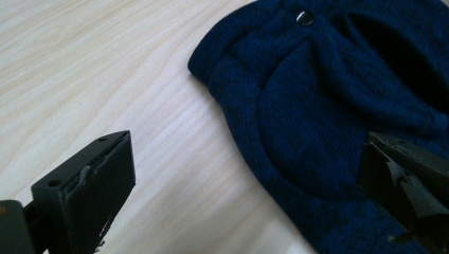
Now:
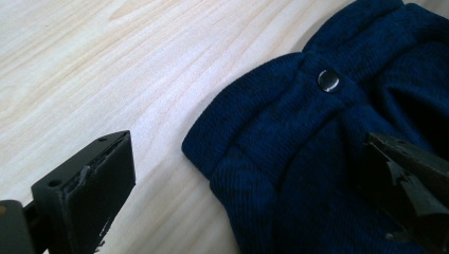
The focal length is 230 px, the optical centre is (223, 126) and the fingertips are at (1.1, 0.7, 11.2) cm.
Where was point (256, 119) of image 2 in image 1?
[245, 36]
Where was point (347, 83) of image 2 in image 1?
[319, 18]
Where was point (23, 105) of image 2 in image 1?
[68, 38]
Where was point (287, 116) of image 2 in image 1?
[269, 36]
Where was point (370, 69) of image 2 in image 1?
[338, 10]
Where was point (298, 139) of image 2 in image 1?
[277, 51]
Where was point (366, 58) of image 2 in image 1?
[335, 2]
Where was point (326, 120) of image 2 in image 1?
[301, 42]
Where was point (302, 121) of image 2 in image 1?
[281, 41]
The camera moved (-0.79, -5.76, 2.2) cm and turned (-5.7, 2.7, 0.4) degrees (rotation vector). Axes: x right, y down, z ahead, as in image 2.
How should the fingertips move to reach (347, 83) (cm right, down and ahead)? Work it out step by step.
In image 1: (319, 18)
Lens distortion: small
Without the rotation = (319, 18) rotated by (5.7, -2.7, -0.4) degrees = (310, -10)
Shift in y = -10 - 83 = -93 px
Pixels from centre = -10 - 126 = -136 px
Depth = (focal length · move down - pixels from centre · move ahead) / shift = (230 · (-5.76) - (-136) · 2.2) / (-93) = (-1324.8 - (-299.2)) / (-93) = -1025.6 / (-93) = 11.0 cm
Right of the camera = (x - centre x) · depth / focal length = (347 - 223) · 11.0 / 230 = 5.9 cm
Down from the camera = (y - centre y) · depth / focal length = (83 - 126) · 11.0 / 230 = -2.1 cm
From the fingertips = (right, down, depth) - fingertips = (5.9, -2.1, 11.0) - (1.1, 0.7, 11.2) = (4.8, -2.8, -0.2) cm
If I closed now, would that point be between the fingertips? no
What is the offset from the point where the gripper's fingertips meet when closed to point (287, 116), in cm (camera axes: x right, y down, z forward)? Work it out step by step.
In image 1: (269, 36)
Lens distortion: small
Without the rotation = (269, 36) rotated by (5.7, -2.7, -0.4) degrees = (259, 9)
Shift in y = 9 - 116 = -107 px
Pixels from centre = 9 - 126 = -117 px
Depth = (focal length · move down - pixels from centre · move ahead) / shift = (230 · (-5.76) - (-117) · 2.2) / (-107) = (-1324.8 - (-257.4)) / (-107) = -1067.4 / (-107) = 10.0 cm
Right of the camera = (x - centre x) · depth / focal length = (287 - 223) · 10.0 / 230 = 2.8 cm
Down from the camera = (y - centre y) · depth / focal length = (116 - 126) · 10.0 / 230 = -0.4 cm
From the fingertips = (right, down, depth) - fingertips = (2.8, -0.4, 10.0) - (1.1, 0.7, 11.2) = (1.7, -1.1, -1.2) cm
If I closed now, would that point be between the fingertips? maybe
